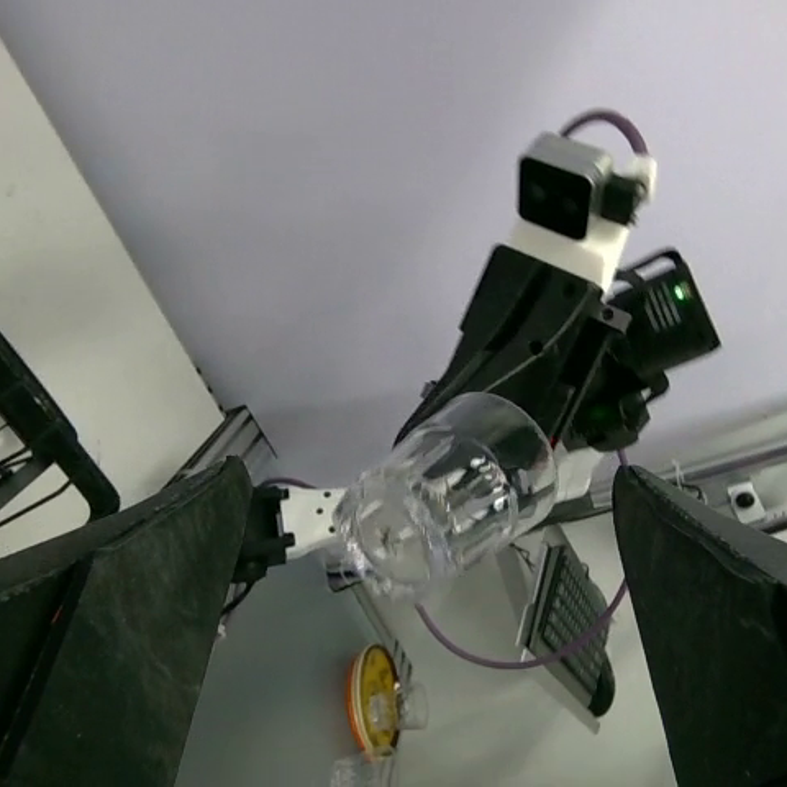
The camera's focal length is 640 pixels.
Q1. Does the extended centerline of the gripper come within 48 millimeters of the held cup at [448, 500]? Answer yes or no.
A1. No

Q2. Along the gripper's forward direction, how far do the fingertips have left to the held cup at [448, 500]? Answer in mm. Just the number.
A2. 32

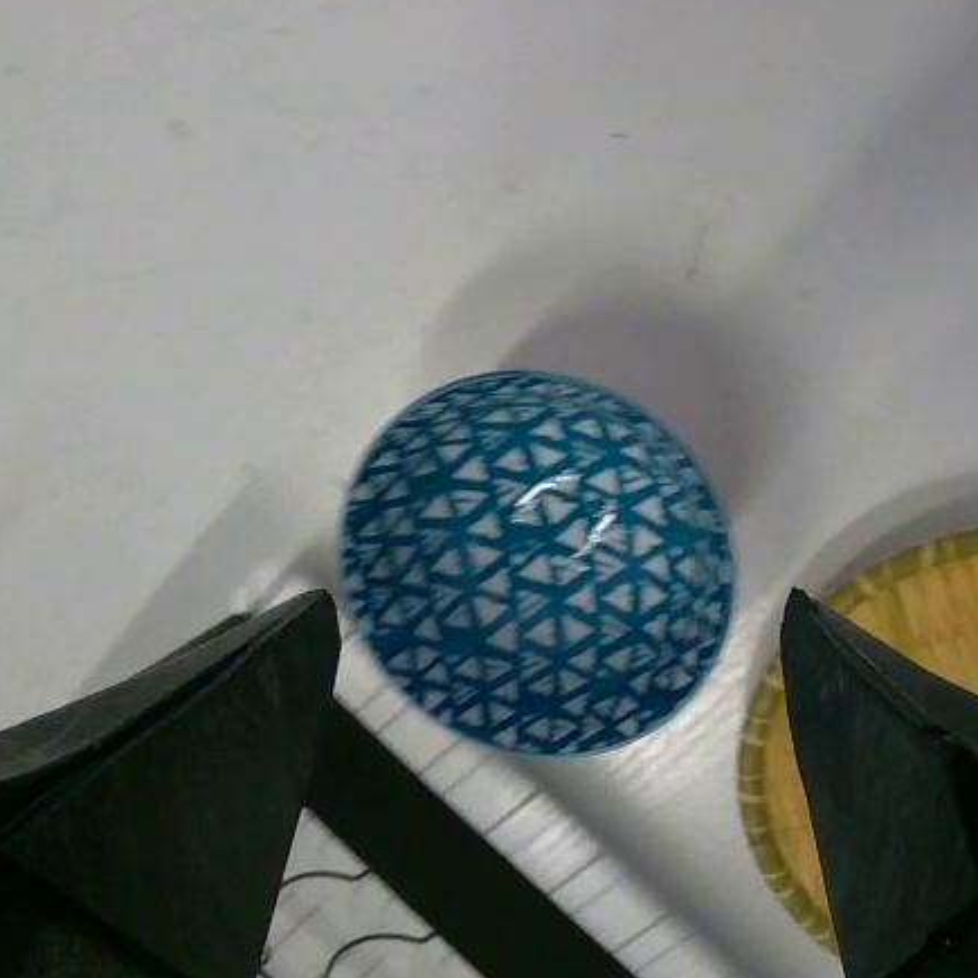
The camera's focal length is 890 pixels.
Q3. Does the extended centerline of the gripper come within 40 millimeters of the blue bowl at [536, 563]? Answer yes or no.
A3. No

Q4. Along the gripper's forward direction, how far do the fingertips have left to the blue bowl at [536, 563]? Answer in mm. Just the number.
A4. 69

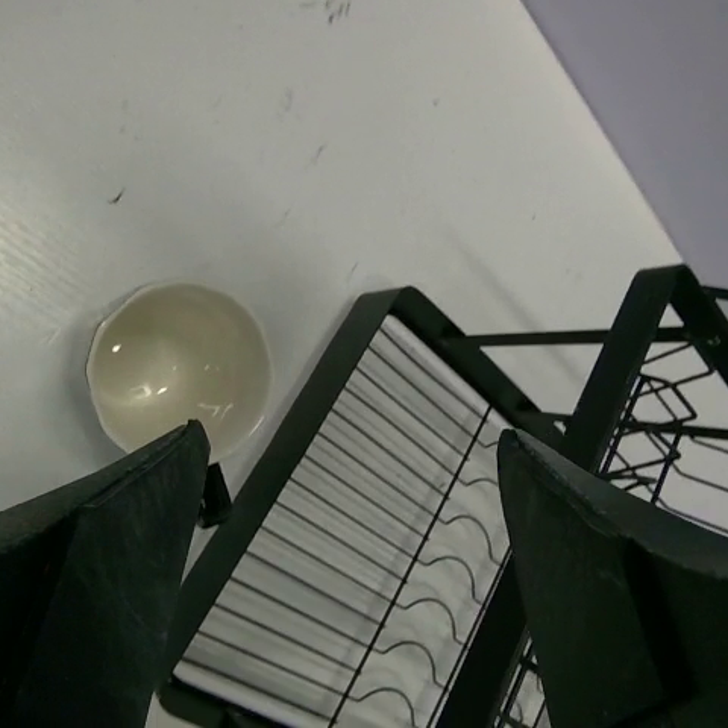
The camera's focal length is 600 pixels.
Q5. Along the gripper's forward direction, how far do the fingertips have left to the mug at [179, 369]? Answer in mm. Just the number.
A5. 90

